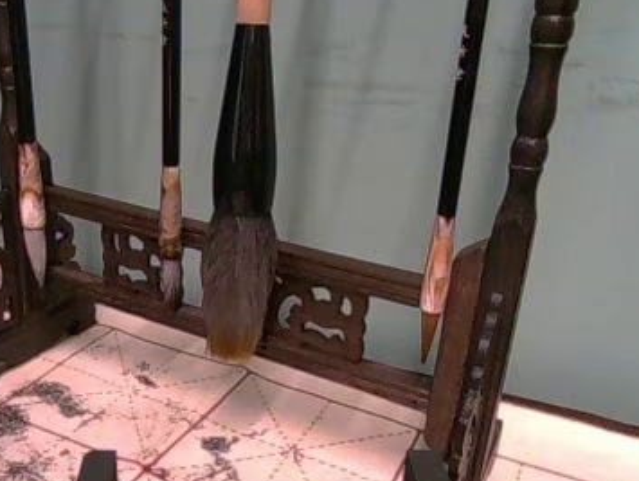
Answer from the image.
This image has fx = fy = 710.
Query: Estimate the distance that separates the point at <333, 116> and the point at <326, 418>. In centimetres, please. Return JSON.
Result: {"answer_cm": 16.0}
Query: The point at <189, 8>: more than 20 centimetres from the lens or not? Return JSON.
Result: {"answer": true}
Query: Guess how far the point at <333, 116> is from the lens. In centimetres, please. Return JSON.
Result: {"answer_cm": 39.0}
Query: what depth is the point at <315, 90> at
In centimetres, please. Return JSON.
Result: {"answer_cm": 38.9}
